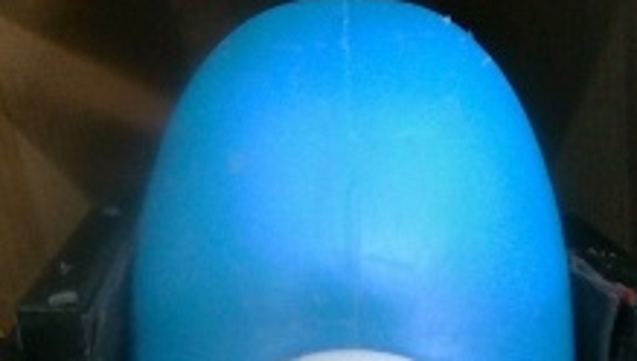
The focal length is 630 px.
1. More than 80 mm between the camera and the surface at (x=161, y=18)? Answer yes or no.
Yes.
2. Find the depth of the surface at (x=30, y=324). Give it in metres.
0.066 m.
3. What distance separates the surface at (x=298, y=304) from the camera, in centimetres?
7.0 cm.
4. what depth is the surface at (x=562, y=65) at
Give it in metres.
0.124 m.
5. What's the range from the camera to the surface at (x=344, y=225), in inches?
2.8 in.
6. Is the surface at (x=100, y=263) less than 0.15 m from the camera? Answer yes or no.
Yes.
